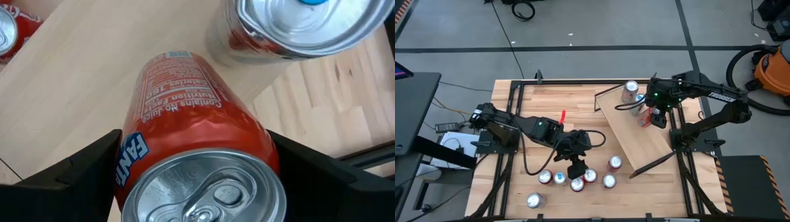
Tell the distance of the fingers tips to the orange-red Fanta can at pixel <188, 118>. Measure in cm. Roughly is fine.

4 cm.

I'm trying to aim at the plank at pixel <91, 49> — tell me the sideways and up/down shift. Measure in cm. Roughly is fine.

Left: 9 cm / up: 2 cm.

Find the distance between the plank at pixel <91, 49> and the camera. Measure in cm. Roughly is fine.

22 cm.

